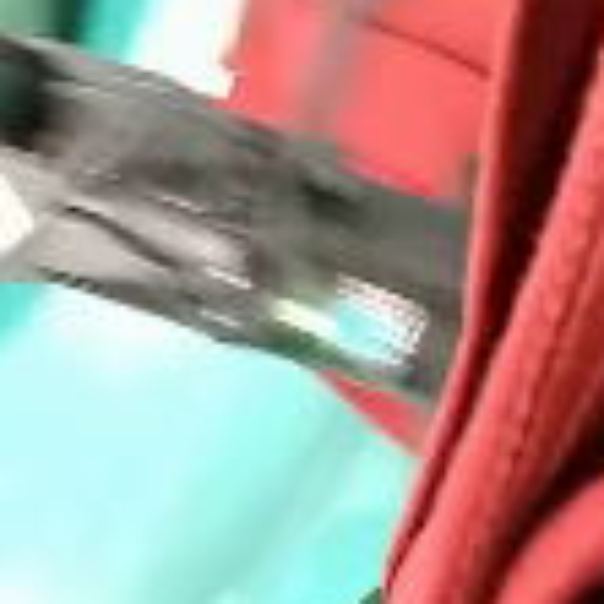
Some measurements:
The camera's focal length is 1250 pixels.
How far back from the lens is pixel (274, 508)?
551 mm
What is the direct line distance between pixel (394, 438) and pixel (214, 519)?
110 mm
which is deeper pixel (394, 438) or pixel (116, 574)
pixel (116, 574)
